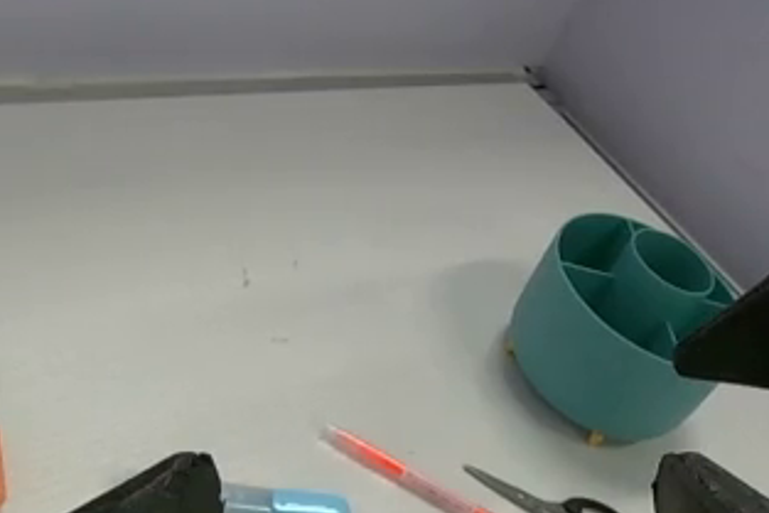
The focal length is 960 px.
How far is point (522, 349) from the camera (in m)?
0.652
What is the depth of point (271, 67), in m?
0.827
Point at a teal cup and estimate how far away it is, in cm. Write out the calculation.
Pixel: (576, 376)
Edge pixels: (570, 420), (675, 239)
Size in the image = √((675 − 570)² + (420 − 239)²) = 209 px
True size ≈ 14.4 cm
Distance = focal length × true size ÷ size in the image = 960 × 14.4 ÷ 209 = 66.1 cm
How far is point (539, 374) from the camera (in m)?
0.641
